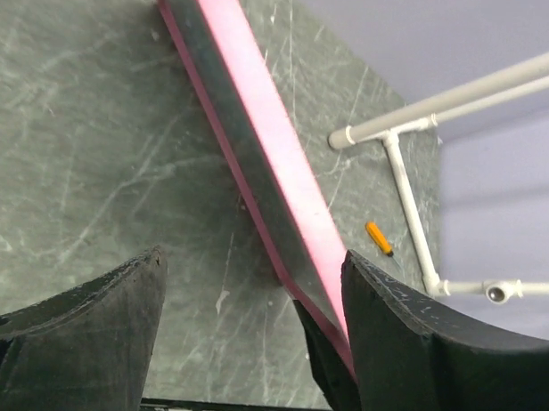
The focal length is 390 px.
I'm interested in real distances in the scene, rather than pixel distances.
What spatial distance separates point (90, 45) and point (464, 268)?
901mm

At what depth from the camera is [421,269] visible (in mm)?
849

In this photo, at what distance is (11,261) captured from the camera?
35.2 cm

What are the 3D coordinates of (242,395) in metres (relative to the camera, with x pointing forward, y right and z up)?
(0.490, -0.041, -0.245)

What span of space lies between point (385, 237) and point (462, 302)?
0.976 feet

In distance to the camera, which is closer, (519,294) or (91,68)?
(91,68)

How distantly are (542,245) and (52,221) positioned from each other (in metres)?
0.921

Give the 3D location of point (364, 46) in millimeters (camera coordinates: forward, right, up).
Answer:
(832, 195, 343)

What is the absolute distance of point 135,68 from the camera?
1.571 ft

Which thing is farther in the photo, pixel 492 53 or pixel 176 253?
pixel 492 53

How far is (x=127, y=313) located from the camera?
4.11 inches

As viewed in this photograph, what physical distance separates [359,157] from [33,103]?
1.872 feet

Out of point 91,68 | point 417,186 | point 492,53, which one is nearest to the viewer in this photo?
point 91,68

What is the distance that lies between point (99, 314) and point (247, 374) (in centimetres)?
45.8

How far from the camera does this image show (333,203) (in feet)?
2.271

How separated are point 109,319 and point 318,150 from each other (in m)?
0.625

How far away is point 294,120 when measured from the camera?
66.6 centimetres

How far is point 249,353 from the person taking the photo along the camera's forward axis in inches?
20.06

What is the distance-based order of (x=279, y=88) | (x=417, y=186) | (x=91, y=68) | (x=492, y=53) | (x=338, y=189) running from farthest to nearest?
(x=417, y=186), (x=492, y=53), (x=338, y=189), (x=279, y=88), (x=91, y=68)

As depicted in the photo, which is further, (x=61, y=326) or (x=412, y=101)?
(x=412, y=101)

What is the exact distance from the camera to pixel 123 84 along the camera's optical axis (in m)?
0.462

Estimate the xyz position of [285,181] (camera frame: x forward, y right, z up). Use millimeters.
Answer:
(226, 6, 14)

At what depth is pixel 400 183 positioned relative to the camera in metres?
0.838
